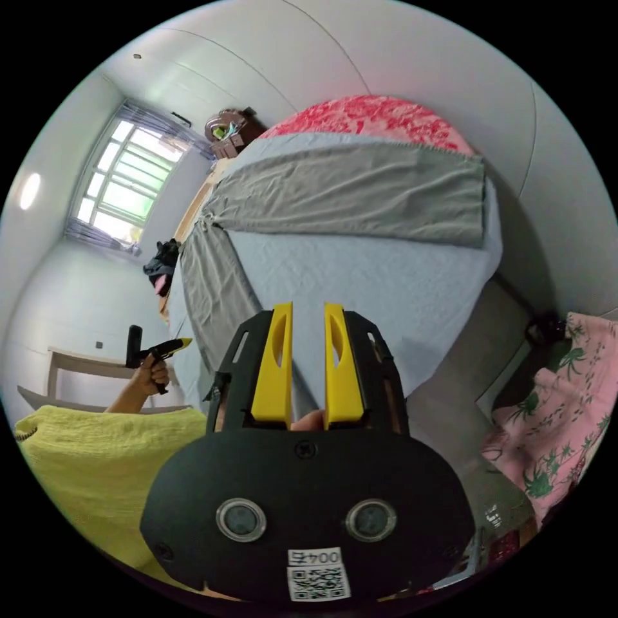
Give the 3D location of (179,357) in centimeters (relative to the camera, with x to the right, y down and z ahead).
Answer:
(-73.8, 24.2, 84.5)

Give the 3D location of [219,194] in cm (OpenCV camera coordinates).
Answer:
(-56.8, -75.2, 89.7)

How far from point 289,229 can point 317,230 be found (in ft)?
0.330

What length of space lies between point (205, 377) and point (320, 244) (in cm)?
65.7

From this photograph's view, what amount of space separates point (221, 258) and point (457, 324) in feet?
2.649

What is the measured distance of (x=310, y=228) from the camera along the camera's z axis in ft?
1.429

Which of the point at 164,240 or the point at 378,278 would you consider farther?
the point at 164,240

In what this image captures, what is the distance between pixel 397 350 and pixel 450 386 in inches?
4.52

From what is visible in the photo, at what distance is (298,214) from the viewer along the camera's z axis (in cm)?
48.0

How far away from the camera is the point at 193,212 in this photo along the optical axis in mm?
3088

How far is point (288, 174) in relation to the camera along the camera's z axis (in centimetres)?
55.5

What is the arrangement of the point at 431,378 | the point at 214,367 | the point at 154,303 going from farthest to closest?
1. the point at 154,303
2. the point at 214,367
3. the point at 431,378

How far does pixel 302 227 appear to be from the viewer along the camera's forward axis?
1.481 ft

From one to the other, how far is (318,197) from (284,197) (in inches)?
6.44

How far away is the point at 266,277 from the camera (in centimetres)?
51.1

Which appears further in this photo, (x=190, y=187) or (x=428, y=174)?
(x=190, y=187)

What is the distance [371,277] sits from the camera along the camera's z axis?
0.335 m

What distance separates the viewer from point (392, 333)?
0.980 ft

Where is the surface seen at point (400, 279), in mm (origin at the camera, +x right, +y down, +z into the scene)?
(165, -65, 302)

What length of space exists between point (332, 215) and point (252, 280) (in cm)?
31.0

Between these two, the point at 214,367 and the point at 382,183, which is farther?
the point at 214,367

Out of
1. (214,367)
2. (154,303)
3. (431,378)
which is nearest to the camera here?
(431,378)

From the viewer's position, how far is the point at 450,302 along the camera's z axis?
248mm
